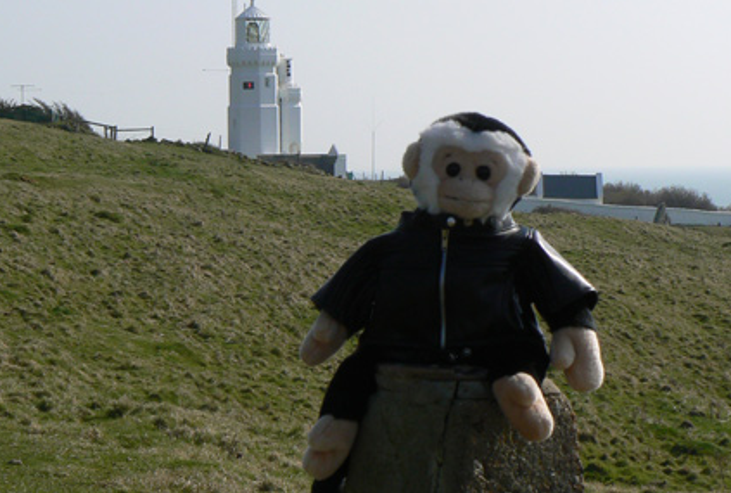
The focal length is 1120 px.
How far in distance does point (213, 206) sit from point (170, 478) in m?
25.6

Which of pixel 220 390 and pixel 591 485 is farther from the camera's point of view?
pixel 220 390

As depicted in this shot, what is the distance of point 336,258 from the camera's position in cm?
3273

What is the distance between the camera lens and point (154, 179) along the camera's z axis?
39888 mm

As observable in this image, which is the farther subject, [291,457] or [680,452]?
[680,452]

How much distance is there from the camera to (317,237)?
3567 cm

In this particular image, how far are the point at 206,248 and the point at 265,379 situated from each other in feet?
32.5

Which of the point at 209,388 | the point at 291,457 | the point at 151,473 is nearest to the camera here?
the point at 151,473

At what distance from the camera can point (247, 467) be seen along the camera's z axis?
45.0 ft

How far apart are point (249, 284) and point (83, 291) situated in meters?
5.21

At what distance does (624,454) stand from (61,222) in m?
16.0

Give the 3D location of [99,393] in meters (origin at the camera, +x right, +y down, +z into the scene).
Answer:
(-4.16, 2.29, 17.43)

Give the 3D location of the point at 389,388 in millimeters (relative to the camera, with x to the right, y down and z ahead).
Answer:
(120, 707, 5606)

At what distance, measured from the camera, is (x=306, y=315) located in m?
26.4

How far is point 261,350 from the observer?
924 inches

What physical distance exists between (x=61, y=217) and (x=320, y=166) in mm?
38333

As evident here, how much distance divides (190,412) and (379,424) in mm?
12126

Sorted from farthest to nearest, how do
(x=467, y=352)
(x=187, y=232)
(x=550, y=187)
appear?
1. (x=550, y=187)
2. (x=187, y=232)
3. (x=467, y=352)

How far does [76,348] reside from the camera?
20.2 metres

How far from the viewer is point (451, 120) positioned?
5.92m

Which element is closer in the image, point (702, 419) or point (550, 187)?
point (702, 419)

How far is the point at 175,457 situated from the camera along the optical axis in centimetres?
1333

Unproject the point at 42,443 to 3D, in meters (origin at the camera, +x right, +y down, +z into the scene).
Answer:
(-3.74, 2.28, 12.94)
